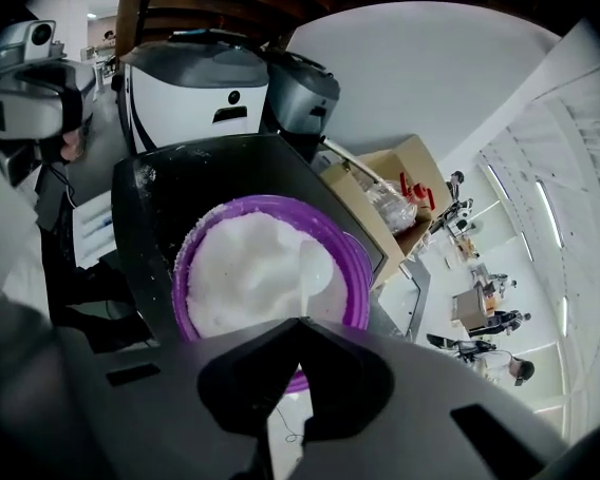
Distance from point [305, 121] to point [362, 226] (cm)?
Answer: About 87.7 cm.
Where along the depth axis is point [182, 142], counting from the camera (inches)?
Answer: About 13.0 in.
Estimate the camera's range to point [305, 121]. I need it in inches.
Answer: About 36.1 in.
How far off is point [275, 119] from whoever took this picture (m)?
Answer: About 0.871 m.
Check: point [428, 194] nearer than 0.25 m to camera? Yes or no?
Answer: No.
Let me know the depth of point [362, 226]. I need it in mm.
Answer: About 469 mm.
